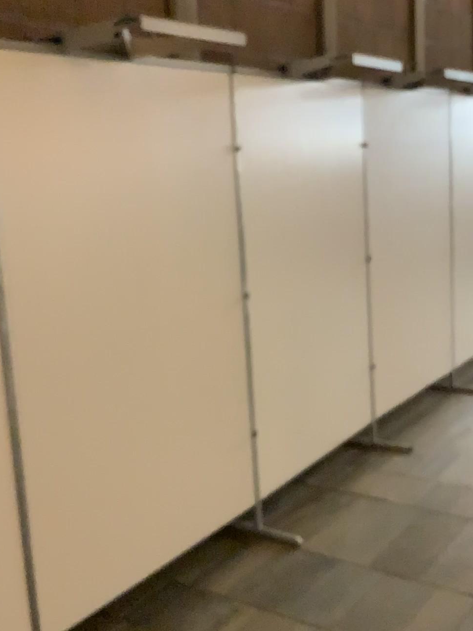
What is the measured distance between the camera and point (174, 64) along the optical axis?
284 centimetres

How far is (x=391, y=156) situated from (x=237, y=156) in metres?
1.56

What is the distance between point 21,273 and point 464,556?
203 centimetres

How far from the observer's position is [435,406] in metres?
4.93

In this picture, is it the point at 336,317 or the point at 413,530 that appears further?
the point at 336,317

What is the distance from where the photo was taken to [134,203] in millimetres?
2716

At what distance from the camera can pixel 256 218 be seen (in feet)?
11.0

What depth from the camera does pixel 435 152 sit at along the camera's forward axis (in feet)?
16.1

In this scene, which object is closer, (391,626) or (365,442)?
(391,626)

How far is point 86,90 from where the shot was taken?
98.5 inches

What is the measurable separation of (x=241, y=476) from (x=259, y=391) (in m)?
0.36

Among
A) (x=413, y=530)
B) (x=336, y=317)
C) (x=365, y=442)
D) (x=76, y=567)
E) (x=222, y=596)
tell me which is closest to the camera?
(x=76, y=567)

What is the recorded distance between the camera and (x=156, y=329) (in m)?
2.86

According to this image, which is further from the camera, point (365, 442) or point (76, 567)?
point (365, 442)

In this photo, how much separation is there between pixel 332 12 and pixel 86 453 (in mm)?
2940

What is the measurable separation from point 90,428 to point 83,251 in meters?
0.58

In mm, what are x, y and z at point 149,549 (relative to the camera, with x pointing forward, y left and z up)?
(2894, 318, -851)

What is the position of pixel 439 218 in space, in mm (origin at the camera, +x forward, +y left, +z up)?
(4976, -1272, 607)

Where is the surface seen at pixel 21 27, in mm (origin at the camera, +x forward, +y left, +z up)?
(2574, 710, 947)

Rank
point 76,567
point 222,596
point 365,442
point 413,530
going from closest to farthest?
1. point 76,567
2. point 222,596
3. point 413,530
4. point 365,442

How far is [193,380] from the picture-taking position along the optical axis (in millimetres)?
3052

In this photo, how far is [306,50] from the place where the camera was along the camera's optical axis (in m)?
4.13

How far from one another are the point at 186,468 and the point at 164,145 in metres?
1.22
